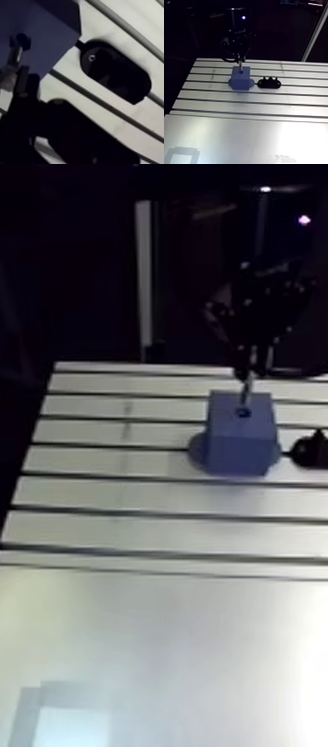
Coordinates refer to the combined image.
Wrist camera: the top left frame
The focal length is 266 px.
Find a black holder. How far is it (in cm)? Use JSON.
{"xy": [113, 69], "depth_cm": 30.3}
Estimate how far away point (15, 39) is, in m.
0.222
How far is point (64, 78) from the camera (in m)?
0.333
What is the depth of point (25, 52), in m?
0.228
